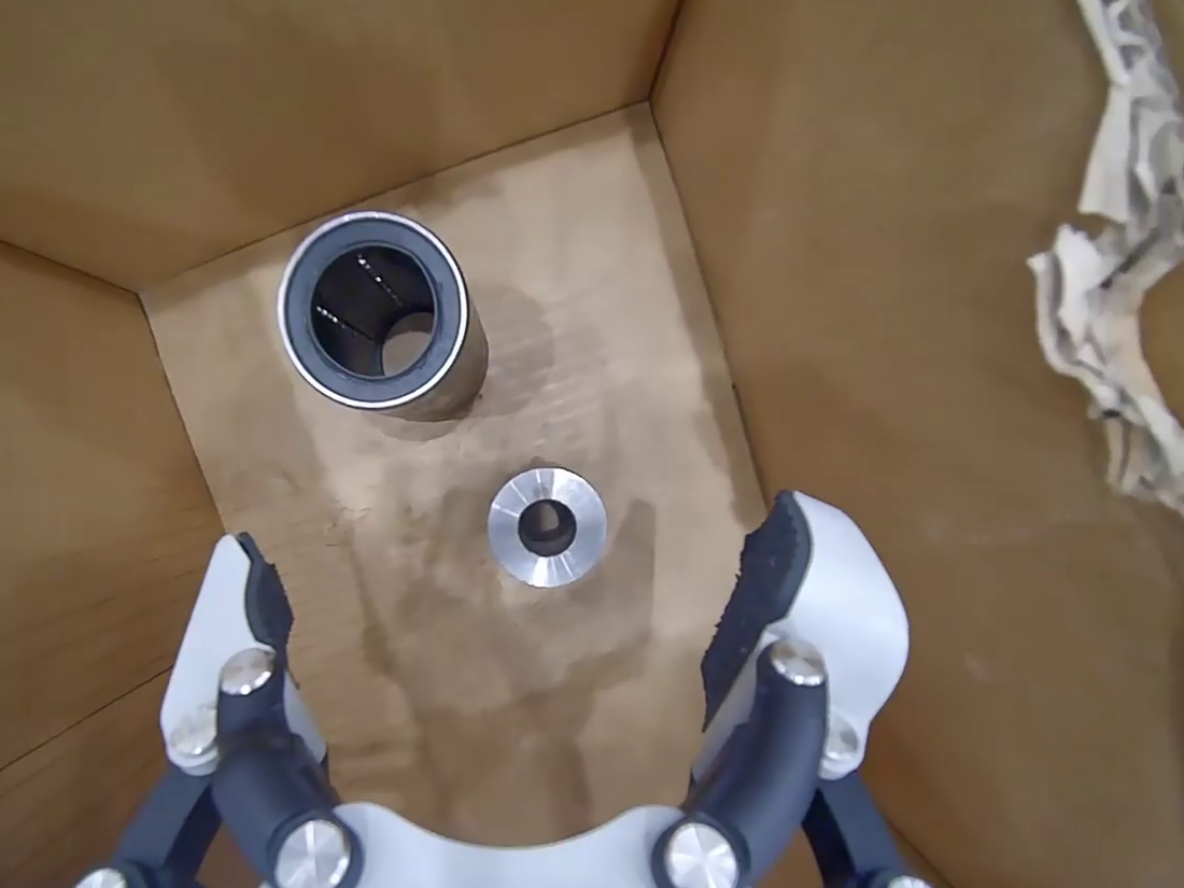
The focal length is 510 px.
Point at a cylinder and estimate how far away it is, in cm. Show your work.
Position in the image: (448, 318)
Edge pixels: (369, 413), (401, 216)
Span in the image = √((401 − 369)² + (413 − 216)²) = 200 px
True span ≈ 5.2 cm
Distance = focal length × true span / span in the image = 510 × 5.2 / 200 = 13.3 cm
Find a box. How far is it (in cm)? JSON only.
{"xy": [505, 68], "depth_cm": 15.0}
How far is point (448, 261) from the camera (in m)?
0.131
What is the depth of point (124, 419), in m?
0.175
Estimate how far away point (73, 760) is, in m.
0.121
